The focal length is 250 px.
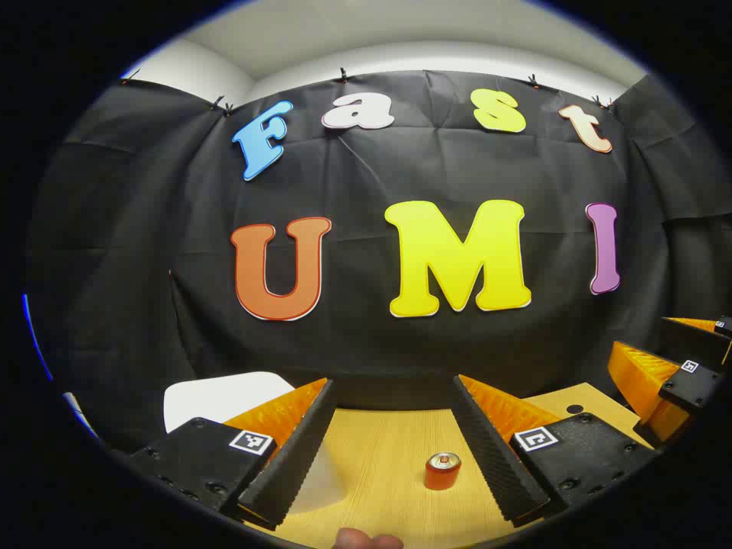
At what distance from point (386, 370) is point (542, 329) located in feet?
1.33

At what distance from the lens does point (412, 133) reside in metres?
0.57

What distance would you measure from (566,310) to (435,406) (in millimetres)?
454

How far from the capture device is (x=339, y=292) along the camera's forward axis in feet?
1.85

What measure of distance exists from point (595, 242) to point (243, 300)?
37.96 inches

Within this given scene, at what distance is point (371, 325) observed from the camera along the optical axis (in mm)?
544

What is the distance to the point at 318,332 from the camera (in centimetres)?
57.0

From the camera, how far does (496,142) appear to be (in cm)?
52.4

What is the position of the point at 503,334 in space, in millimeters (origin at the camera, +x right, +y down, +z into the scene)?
(316, 158, 485)

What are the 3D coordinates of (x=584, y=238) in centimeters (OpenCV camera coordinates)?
(56.2, -11.6, 44.1)

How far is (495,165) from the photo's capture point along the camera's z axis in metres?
0.52

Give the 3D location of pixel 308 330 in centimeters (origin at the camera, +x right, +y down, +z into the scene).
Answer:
(-14.4, 15.4, 57.3)

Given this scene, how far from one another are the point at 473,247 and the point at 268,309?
52.5 cm

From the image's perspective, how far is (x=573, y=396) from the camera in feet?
1.40

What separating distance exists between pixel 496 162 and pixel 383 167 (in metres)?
0.30

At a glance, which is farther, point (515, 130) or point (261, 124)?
point (261, 124)

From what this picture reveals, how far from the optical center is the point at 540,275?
1.577 feet

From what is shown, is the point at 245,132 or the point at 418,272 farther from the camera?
the point at 245,132

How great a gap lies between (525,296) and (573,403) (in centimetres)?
40.8

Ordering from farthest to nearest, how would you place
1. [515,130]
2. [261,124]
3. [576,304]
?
[261,124], [515,130], [576,304]

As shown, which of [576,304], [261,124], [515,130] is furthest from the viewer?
[261,124]

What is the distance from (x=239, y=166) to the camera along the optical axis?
654mm

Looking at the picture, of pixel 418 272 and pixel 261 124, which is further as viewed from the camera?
pixel 261 124
